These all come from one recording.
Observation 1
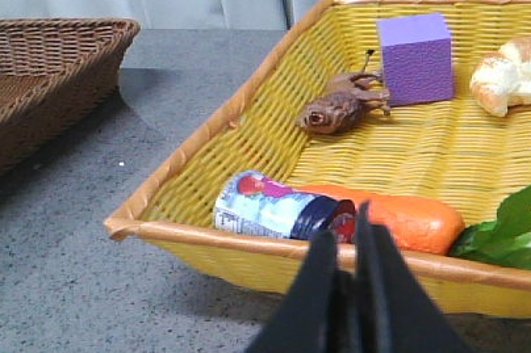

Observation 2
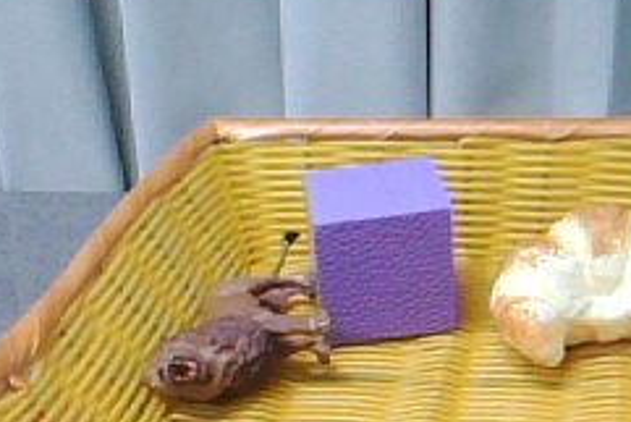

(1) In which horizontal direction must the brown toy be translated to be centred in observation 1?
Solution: left
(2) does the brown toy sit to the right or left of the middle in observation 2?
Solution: left
